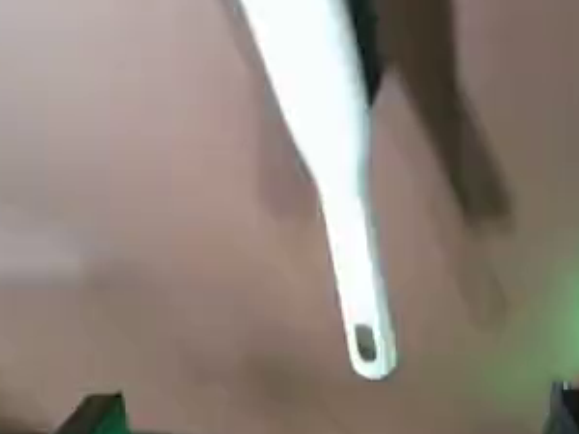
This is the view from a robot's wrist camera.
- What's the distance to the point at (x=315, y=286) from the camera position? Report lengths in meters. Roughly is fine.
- 0.53 m
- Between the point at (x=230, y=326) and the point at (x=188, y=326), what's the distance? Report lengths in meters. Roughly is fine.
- 0.04 m
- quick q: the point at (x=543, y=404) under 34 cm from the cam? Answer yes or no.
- no
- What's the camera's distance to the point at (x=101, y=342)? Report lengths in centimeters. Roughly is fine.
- 66 cm
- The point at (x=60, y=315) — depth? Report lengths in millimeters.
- 636 mm
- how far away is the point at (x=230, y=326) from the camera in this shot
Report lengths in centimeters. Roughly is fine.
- 60 cm
